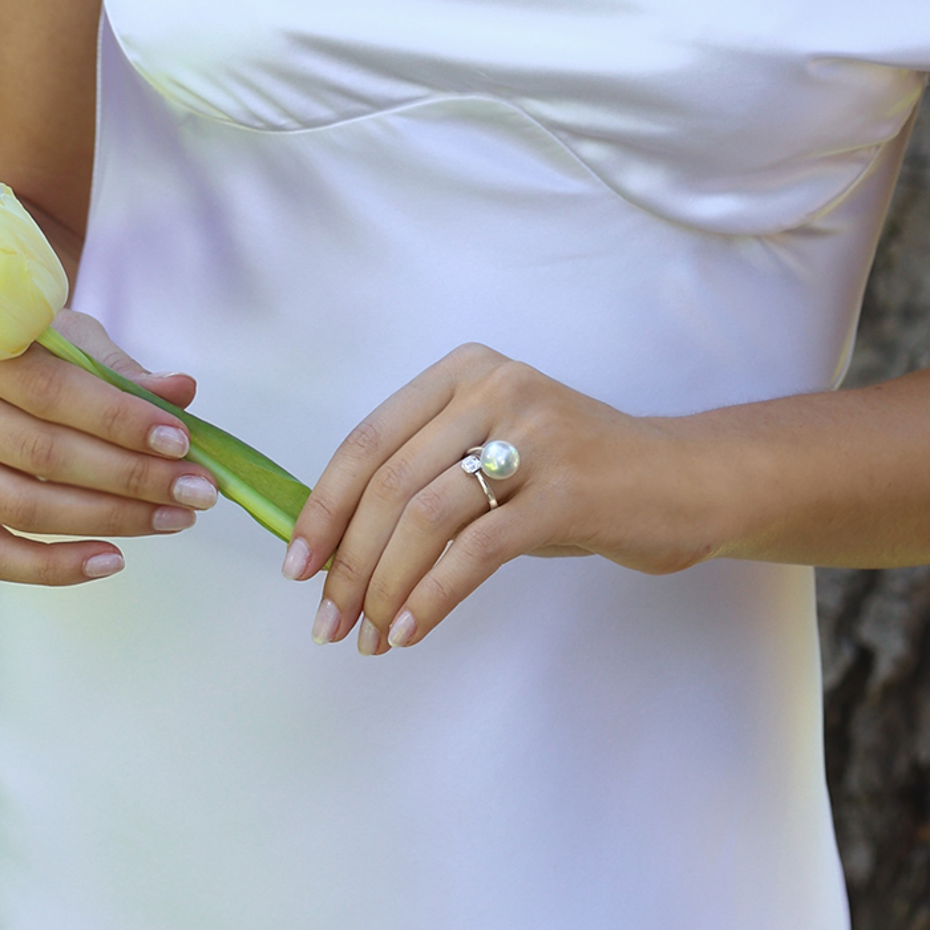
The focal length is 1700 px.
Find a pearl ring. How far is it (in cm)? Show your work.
Position in the image: (492, 465)
Edge pixels: (480, 484), (506, 443)
Apparent size = sqrt((506 - 480)**2 + (484 - 443)**2) = 49 px
Actual size ~ 1.1 cm
Depth = focal length * actual size / apparent size = 1700 * 1.1 / 49 = 38.2 cm
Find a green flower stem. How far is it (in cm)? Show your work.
Position in the image: (213, 452)
Edge pixels: (45, 330), (298, 513)
Apparent size = sqrt((298 - 45)**2 + (513 - 330)**2) = 312 px
Actual size ~ 7.6 cm
Depth = focal length * actual size / apparent size = 1700 * 7.6 / 312 = 41.4 cm
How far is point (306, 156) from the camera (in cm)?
48.8
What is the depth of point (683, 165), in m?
0.47
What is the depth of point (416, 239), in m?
0.49
